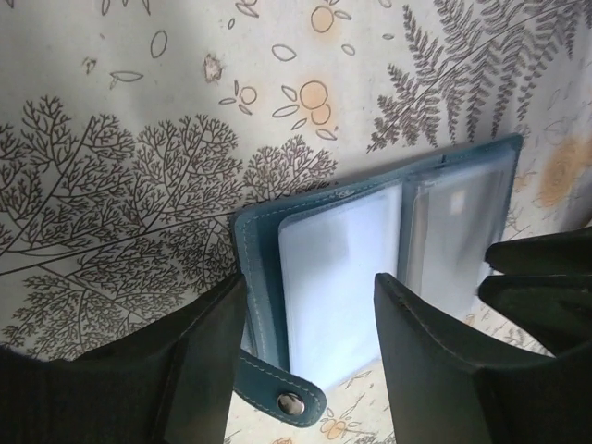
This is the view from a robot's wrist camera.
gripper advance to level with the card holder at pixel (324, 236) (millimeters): 17
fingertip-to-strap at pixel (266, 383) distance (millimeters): 42
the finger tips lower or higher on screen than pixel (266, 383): higher
